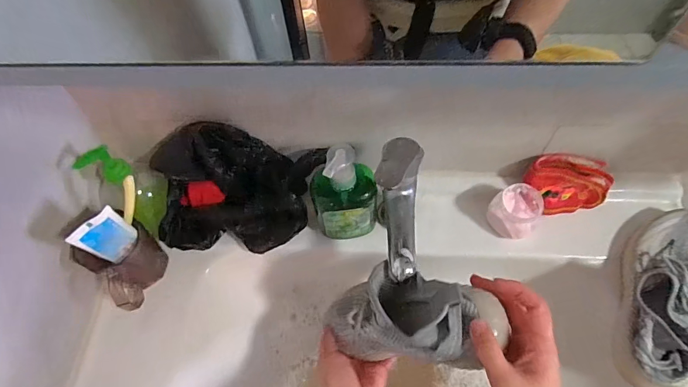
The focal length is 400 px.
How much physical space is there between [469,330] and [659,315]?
0.26 meters

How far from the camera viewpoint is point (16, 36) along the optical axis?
16.70 inches

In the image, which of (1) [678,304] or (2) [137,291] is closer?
(1) [678,304]

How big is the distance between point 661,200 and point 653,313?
0.644 ft

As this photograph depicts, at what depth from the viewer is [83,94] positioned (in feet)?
1.56

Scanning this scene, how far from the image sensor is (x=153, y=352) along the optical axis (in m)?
0.51

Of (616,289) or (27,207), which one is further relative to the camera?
(616,289)

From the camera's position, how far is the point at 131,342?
1.675ft

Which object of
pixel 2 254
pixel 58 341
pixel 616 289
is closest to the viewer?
pixel 2 254

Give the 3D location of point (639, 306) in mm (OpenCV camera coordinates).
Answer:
(340, 130, 455)

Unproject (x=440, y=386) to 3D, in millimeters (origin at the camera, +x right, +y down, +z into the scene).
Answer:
(133, 267, 547)

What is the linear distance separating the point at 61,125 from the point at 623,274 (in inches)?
28.43

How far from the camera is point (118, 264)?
479mm

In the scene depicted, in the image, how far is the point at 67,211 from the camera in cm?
47.9

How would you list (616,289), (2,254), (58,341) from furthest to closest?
(616,289) > (58,341) > (2,254)

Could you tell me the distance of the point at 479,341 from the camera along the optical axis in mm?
349

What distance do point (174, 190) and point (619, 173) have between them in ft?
2.09

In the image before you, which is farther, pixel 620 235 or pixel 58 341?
pixel 620 235

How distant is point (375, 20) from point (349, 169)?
0.29 m

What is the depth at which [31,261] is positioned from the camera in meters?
0.43

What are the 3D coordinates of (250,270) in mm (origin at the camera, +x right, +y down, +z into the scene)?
(-139, 116, 590)

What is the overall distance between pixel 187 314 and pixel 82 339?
0.428 feet

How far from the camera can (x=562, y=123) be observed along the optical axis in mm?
515
